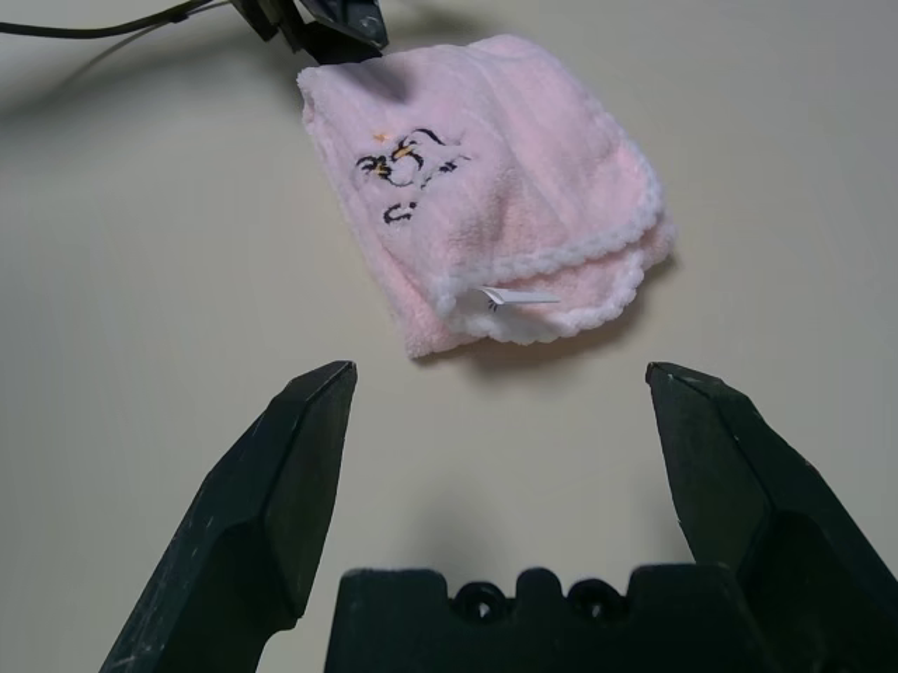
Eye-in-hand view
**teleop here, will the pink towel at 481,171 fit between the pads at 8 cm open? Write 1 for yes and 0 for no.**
0

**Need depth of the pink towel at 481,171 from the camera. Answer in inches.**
8.5 in.

